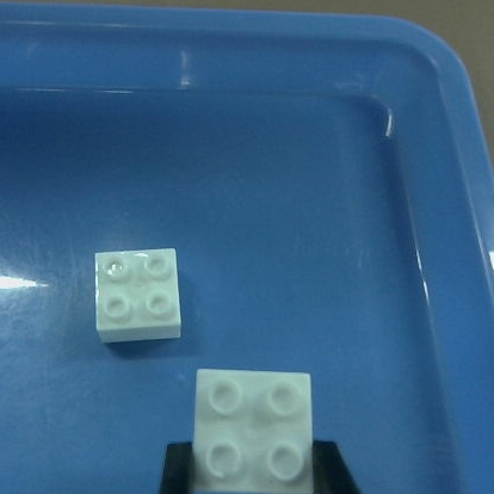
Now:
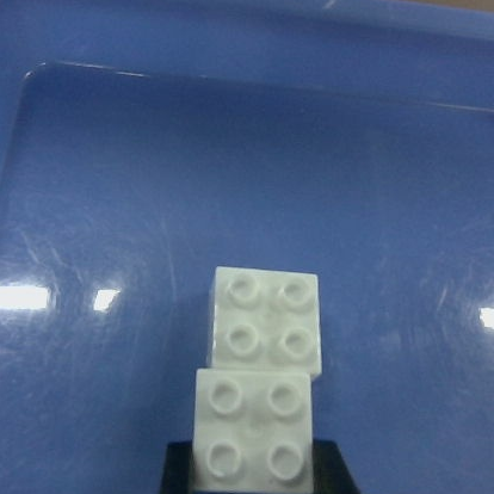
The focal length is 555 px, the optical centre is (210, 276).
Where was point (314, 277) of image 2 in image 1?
[172, 250]
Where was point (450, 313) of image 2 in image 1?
[298, 268]
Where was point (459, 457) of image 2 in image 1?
hidden
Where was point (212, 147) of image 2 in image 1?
[105, 146]
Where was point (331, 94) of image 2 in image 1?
[206, 92]
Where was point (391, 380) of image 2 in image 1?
[247, 323]
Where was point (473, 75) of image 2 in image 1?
[321, 67]
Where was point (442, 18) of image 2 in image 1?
[286, 22]
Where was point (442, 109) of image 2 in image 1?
[301, 96]
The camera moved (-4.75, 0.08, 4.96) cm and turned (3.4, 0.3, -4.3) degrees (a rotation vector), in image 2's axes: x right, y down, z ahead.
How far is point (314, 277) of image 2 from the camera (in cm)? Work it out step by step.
Match in image 1: (172, 250)
Lens distortion: small
Corrected for the turn = (172, 250) rotated by (-3.4, -0.3, 4.3) degrees = (170, 280)
Disparity in x = 170 − 314 = -144 px
Pixels from centre = 170 − 210 = -40 px
Depth = (focal length × move right − pixels from centre × move ahead) ÷ disparity = (555 × (-4.75) − (-40) × 4.96) ÷ (-144) = (-2636.25 − (-198.4)) ÷ (-144) = -2437.85 ÷ (-144) = 16.9 cm
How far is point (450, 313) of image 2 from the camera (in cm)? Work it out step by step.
Match in image 1: (298, 268)
Lens distortion: small
Corrected for the turn = (298, 268) rotated by (-3.4, -0.3, 4.3) degrees = (294, 307)
Disparity in x = 294 − 450 = -156 px
Pixels from centre = 294 − 210 = 84 px
Depth = (focal length × move right − pixels from centre × move ahead) ÷ disparity = (555 × (-4.75) − 84 × 4.96) ÷ (-156) = (-2636.25 − 416.64) ÷ (-156) = -3052.89 ÷ (-156) = 19.6 cm
